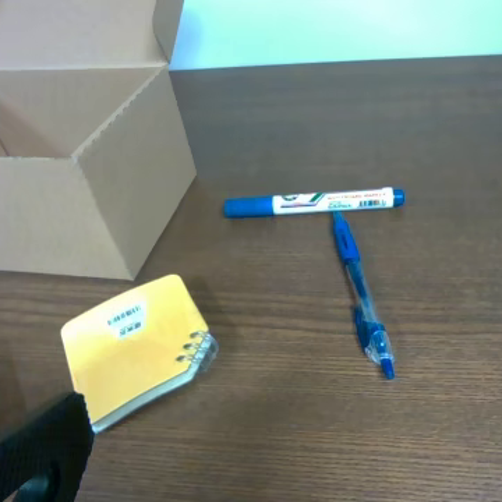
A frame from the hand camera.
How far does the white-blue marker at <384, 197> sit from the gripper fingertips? 0.270 m.
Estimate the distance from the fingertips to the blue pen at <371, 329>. 0.174 m.
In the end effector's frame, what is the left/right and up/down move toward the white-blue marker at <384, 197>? 0.057 m to the right and 0.036 m down.
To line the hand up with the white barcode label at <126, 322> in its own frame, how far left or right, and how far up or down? 0.111 m to the left and 0.083 m down.
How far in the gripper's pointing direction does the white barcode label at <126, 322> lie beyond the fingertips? 0.159 m.
